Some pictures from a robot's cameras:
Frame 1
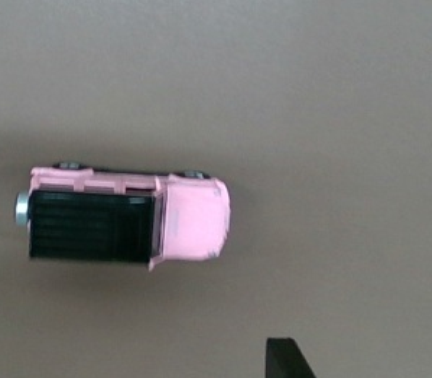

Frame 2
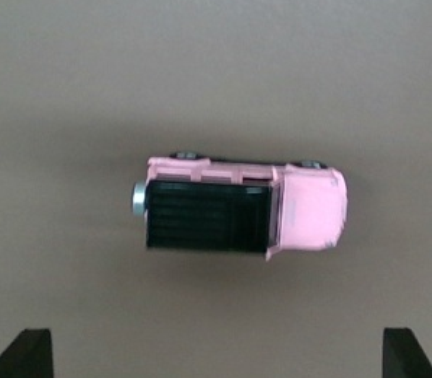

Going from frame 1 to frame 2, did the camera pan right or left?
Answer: left
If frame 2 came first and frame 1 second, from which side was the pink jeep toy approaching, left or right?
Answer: right
